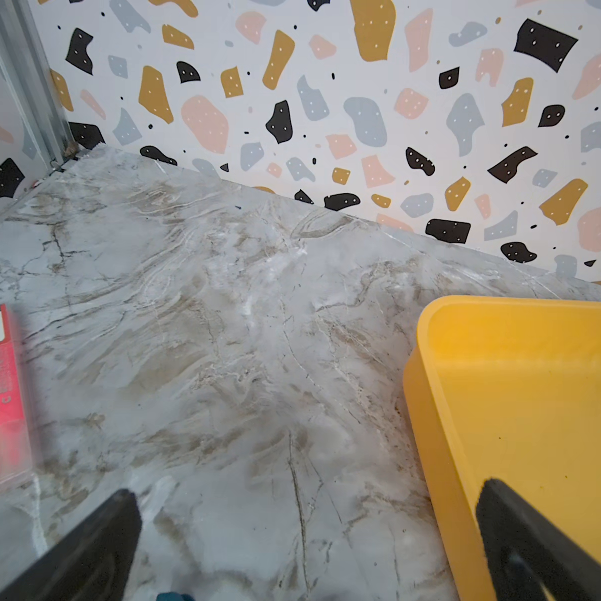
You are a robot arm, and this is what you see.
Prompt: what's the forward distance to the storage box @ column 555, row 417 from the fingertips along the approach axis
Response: 15.6cm

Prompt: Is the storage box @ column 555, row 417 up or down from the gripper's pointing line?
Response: down

